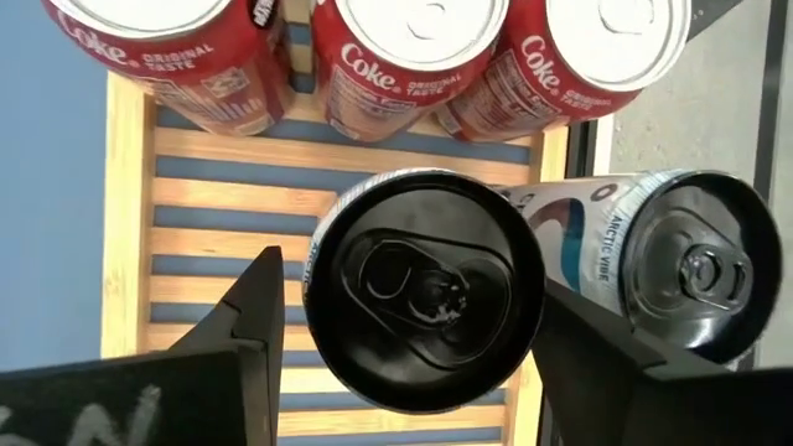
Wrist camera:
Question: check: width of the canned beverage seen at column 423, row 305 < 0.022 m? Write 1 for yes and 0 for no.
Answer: 0

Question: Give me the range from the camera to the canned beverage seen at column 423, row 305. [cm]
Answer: 8.1 cm

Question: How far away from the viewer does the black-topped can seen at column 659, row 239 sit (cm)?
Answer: 10.3 cm

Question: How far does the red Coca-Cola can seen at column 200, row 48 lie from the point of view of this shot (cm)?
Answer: 10.9 cm

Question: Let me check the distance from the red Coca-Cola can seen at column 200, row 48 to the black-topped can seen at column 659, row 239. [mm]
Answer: 132 mm

